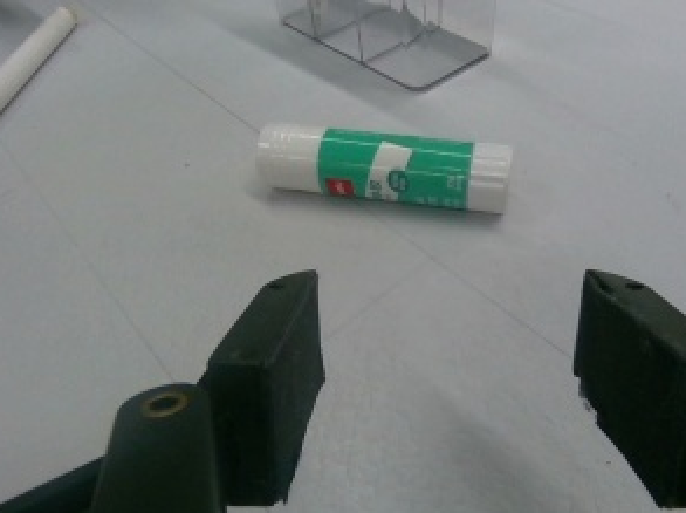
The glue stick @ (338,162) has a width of 0.9 inches.
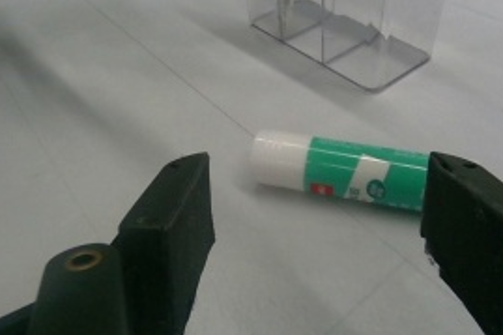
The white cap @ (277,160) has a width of 1.0 inches.
